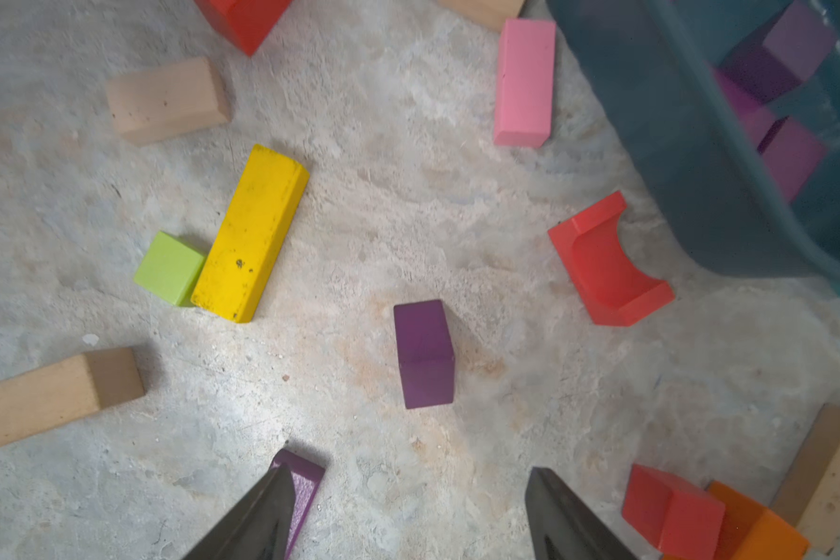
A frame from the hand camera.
the red cube at pixel (672, 512) lateral position vs fingertips = Right 13 cm
fingertip distance (the small block at pixel (527, 36)) = 22 cm
Up/down (gripper camera) from the gripper's centerline to the red cube at pixel (672, 512) = Down
